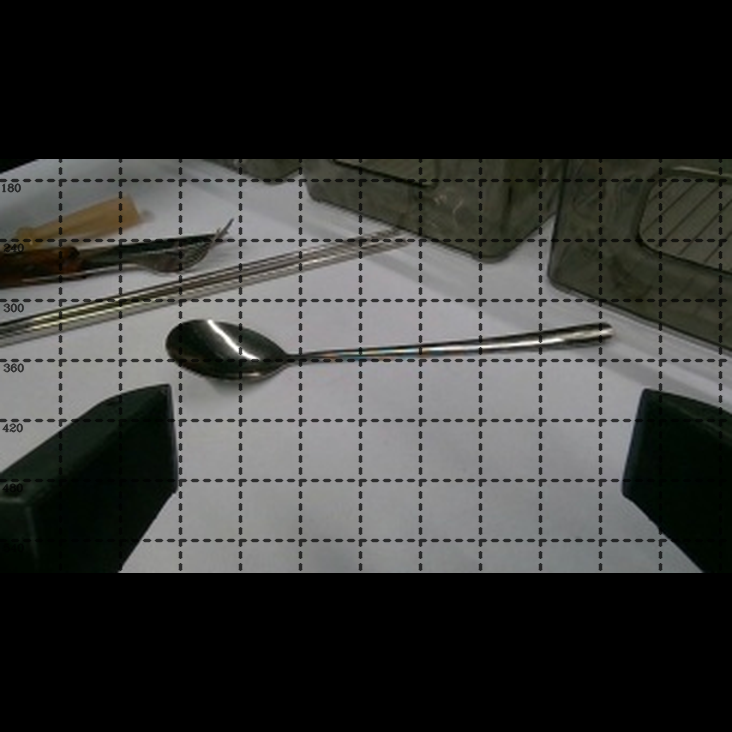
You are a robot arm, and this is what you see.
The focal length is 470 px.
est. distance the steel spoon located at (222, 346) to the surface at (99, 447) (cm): 13.6
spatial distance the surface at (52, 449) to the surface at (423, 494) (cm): 11.3
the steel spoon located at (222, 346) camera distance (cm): 19.8
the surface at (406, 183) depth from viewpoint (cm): 23.9
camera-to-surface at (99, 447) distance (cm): 6.6
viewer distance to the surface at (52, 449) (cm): 6.4
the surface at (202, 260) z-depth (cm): 27.7
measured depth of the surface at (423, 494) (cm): 15.3
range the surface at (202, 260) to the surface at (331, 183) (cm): 9.1
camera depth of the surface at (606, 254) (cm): 18.8
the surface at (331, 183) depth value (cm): 28.2
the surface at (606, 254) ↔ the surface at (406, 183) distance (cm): 10.3
